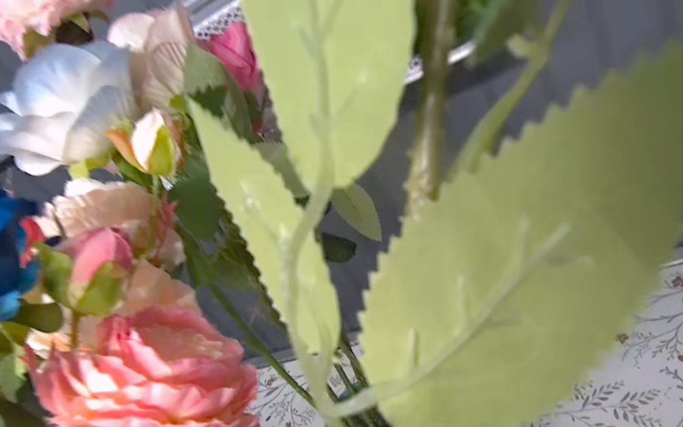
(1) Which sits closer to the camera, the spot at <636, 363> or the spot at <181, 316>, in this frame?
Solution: the spot at <181, 316>
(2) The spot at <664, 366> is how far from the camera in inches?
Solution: about 18.0 in
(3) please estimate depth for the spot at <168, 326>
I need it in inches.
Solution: about 8.0 in
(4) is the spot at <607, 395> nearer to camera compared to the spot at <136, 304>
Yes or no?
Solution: no
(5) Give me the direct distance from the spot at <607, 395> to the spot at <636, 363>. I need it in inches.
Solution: about 1.9 in
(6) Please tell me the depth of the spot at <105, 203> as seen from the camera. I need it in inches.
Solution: about 10.9 in
